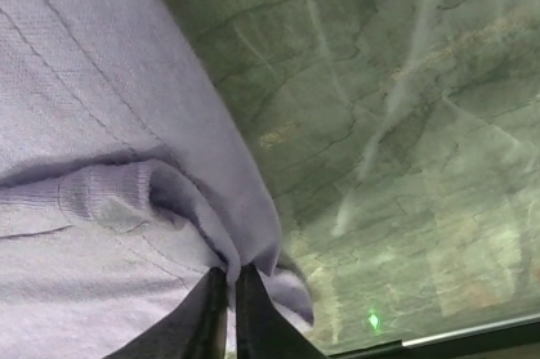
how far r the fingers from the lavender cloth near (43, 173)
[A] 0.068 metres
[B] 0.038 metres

A

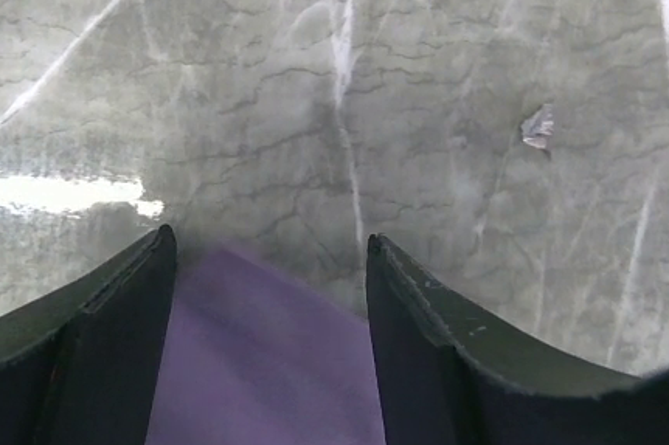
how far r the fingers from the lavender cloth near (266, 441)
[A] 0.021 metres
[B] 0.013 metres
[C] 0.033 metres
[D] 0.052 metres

D

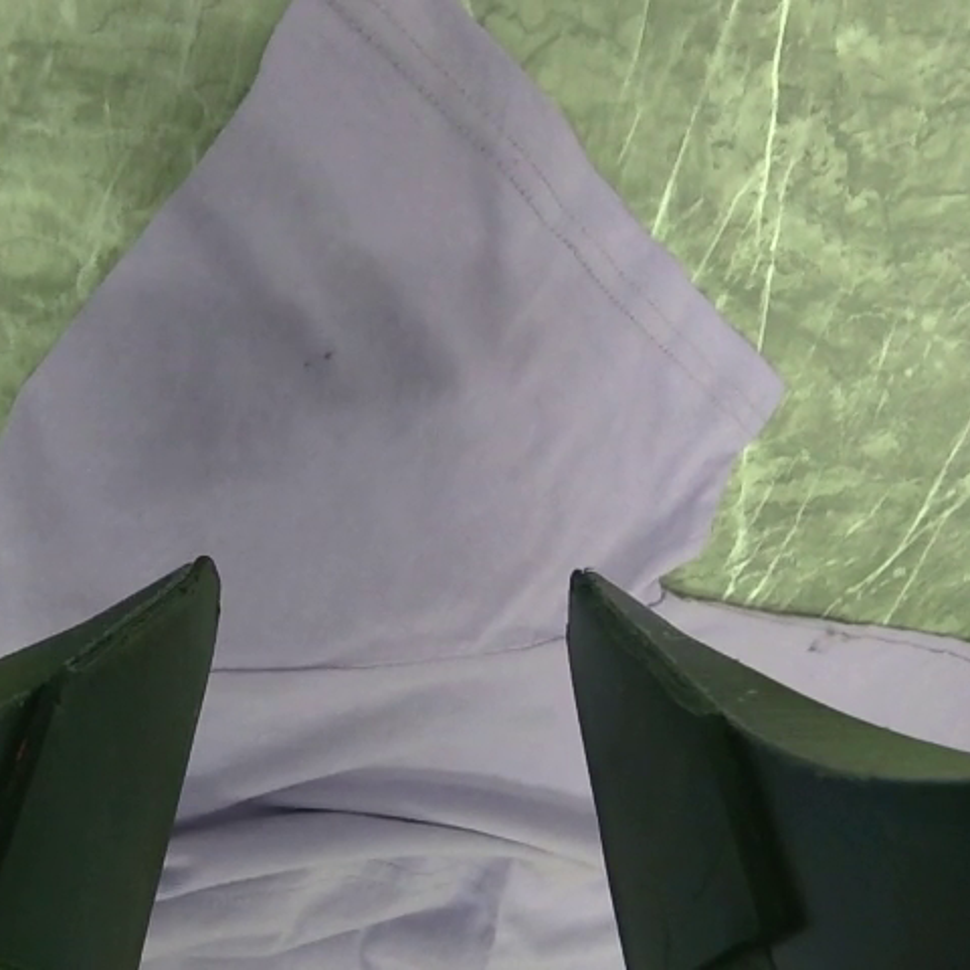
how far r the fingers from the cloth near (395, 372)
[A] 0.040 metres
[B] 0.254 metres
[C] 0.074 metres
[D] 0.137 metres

C

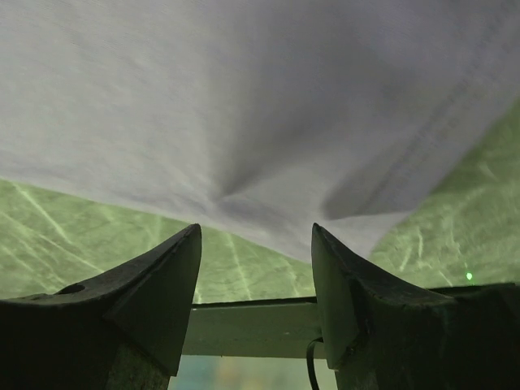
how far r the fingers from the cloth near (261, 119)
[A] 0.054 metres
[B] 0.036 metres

A

